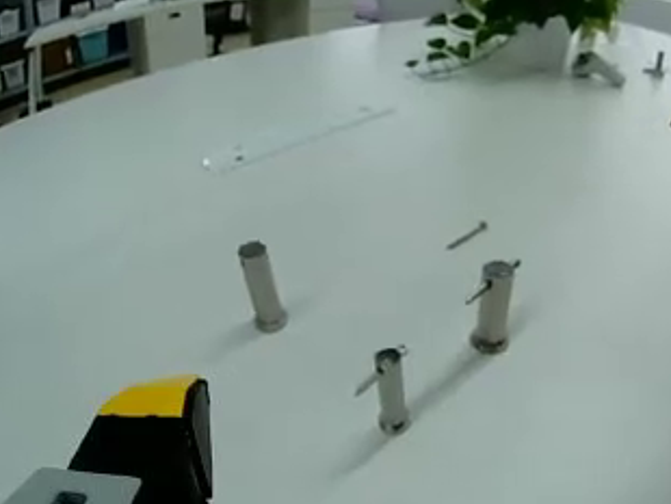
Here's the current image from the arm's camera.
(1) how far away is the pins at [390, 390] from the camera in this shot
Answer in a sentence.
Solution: It's about 9.1 inches away.
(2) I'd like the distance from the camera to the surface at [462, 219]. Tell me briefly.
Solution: Looks like 16.6 inches.
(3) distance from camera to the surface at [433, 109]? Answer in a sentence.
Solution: It's roughly 25.8 inches from the lens.
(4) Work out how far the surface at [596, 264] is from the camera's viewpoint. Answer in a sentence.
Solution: It's 13.6 inches away.
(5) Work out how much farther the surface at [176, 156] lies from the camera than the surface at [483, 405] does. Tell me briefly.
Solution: 12.5 inches.
